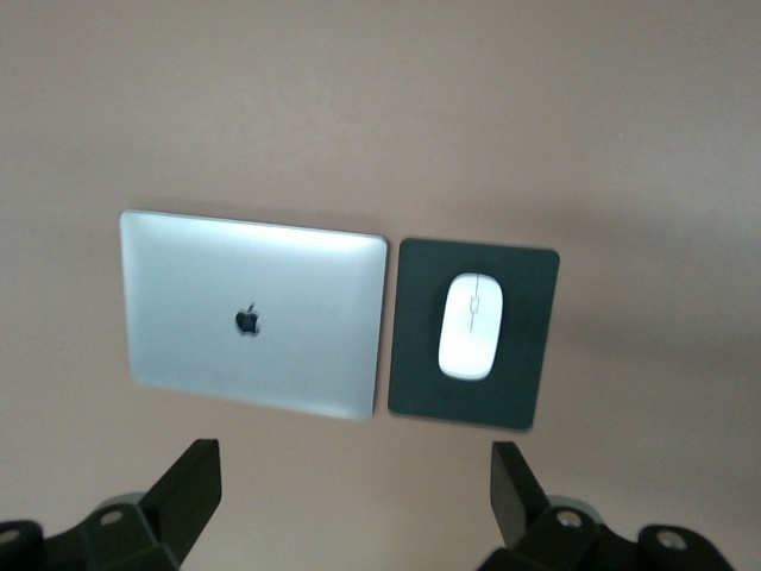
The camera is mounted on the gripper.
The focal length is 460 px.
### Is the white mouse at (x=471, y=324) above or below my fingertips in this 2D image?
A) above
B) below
A

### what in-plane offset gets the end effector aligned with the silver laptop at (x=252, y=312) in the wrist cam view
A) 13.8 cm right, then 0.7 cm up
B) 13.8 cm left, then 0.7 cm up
B

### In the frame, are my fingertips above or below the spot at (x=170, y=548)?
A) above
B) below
A

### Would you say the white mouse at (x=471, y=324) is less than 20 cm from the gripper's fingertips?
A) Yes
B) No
B

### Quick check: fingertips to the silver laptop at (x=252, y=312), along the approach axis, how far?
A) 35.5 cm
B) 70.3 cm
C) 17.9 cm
A

